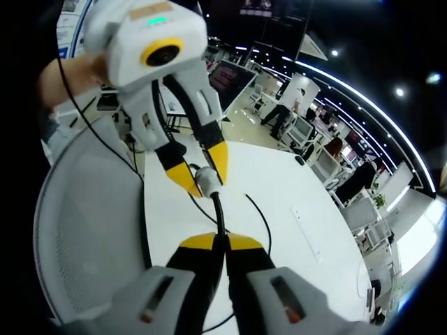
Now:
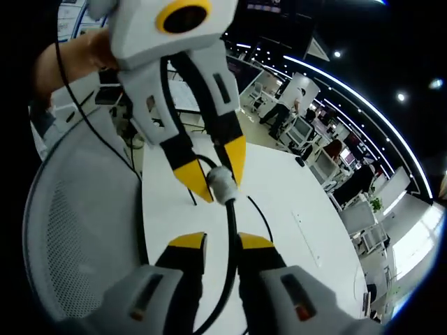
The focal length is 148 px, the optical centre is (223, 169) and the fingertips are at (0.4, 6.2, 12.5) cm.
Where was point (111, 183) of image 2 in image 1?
[115, 183]
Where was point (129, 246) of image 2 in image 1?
[133, 245]
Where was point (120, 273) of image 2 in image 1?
[125, 272]
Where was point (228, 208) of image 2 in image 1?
[215, 202]
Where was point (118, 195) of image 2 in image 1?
[121, 195]
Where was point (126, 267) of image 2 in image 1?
[131, 267]
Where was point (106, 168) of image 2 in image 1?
[110, 171]
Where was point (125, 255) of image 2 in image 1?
[129, 254]
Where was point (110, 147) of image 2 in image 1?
[113, 152]
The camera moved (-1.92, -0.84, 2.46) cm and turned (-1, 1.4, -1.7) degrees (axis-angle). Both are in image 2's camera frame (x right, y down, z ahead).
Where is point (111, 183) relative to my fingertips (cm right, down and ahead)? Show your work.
In image 1: (115, 183)
Lens distortion: too large to triangulate
Estimated depth ≈ 22.7 cm
Right of the camera ≈ -21.8 cm
Down from the camera ≈ 2.8 cm
Offset = (right, down, depth) − fingertips = (-21.8, 2.8, 22.7) − (0.4, 6.2, 12.5) = (-22.2, -3.4, 10.2) cm
Between the fingers? no
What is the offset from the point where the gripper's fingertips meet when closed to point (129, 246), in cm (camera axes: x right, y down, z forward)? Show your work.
In image 1: (133, 245)
Lens distortion: too large to triangulate
Estimated depth ≈ 23.6 cm
Right of the camera ≈ -19.9 cm
Down from the camera ≈ 16.4 cm
Offset = (right, down, depth) − fingertips = (-19.9, 16.4, 23.6) − (0.4, 6.2, 12.5) = (-20.3, 10.2, 11.1) cm
Between the fingers? no
